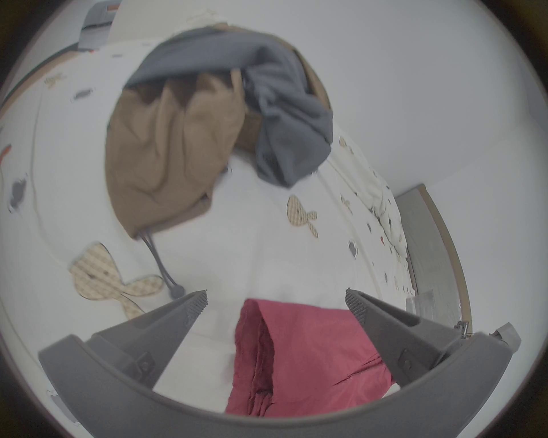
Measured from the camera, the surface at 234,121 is 12.8cm away.
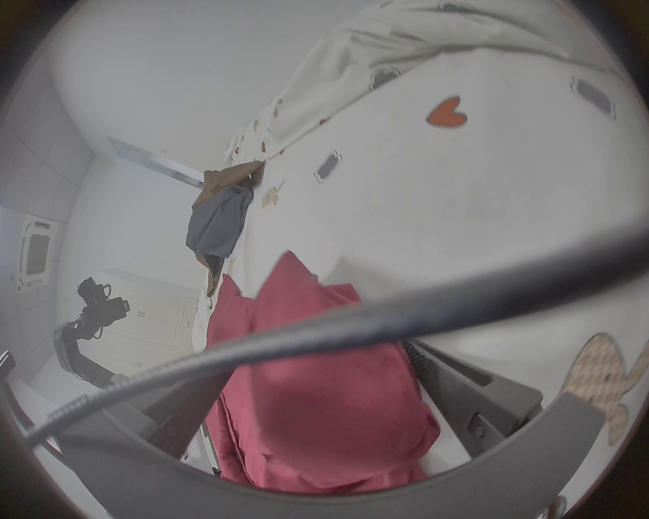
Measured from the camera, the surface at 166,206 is 211.5cm away.
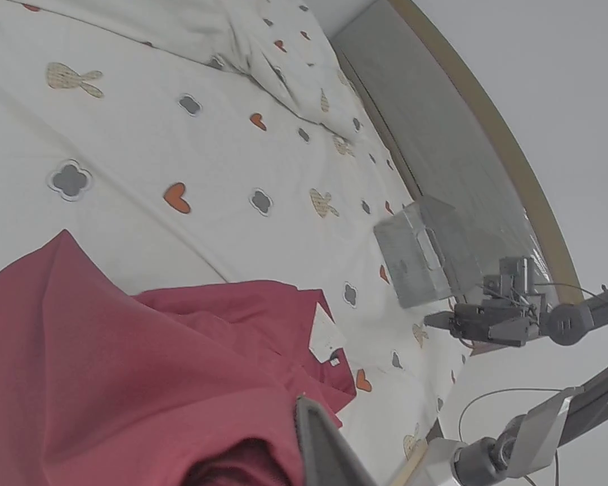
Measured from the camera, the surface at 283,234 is 45.5cm away.
